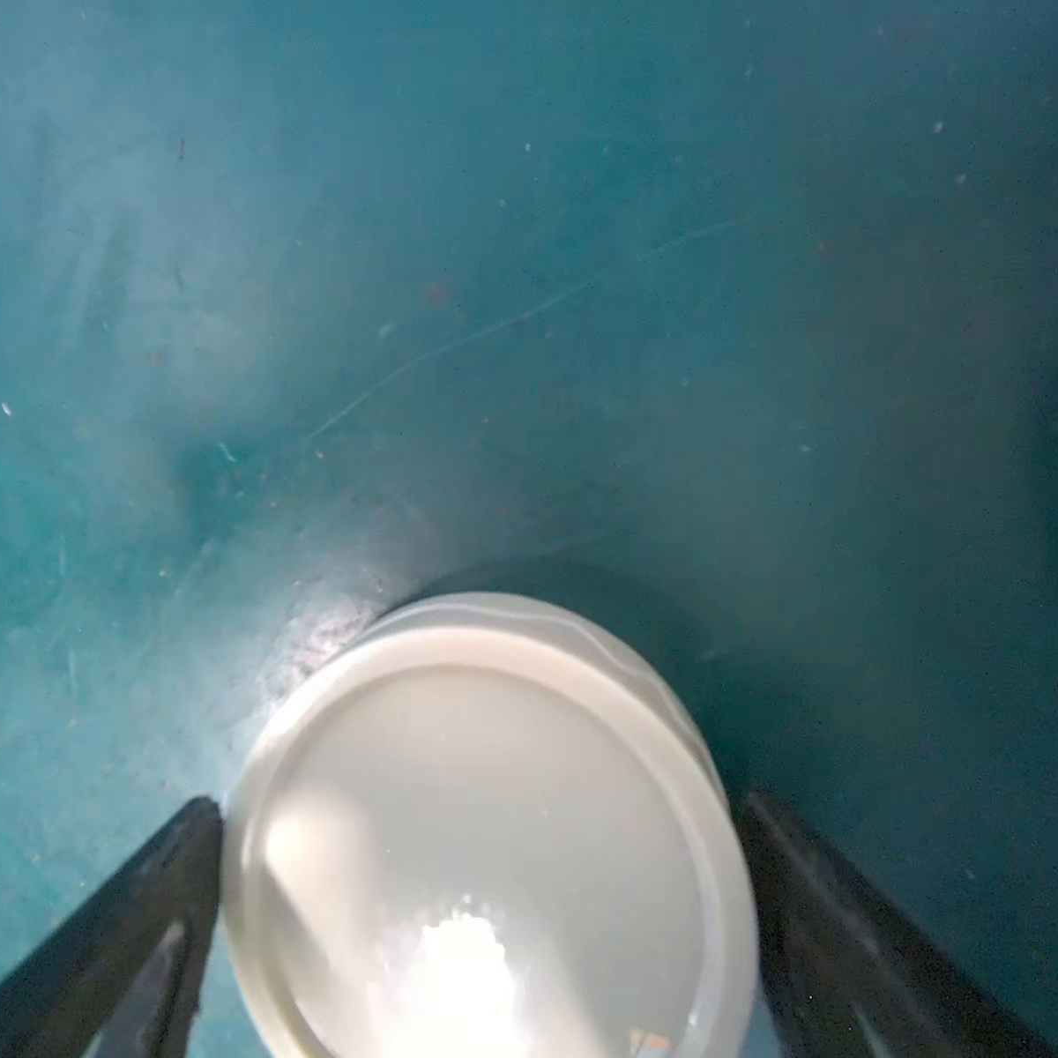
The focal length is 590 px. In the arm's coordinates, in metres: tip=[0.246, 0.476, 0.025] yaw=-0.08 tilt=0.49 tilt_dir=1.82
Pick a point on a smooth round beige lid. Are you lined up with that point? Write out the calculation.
Smooth round beige lid: at (488, 883)
Where the gripper would land: (472, 833)
Error right in the image ≈ 0.004 m
Error up in the image ≈ -0.002 m
Image right, in the arm's axes = (cos(yaw), sin(yaw)) = (cos(-0.08), sin(-0.08)) = (0.997, -0.080)
Image up, in the arm's axes = (-sin(yaw), cos(yaw)) = (0.080, 0.997)
Move = error right × image right + error up × image up = 0.004 × (0.997, -0.080) + (-0.002) × (0.080, 0.997) = (0.004, -0.002) m
Goal = tip + move = (0.246, 0.476) + (0.004, -0.002) = (0.250, 0.474) m
Length of the move = √(0.004² + (-0.002)²) = 0.004 m
Lined up (within 0.02 m)? 0.004 < 0.02, so yes
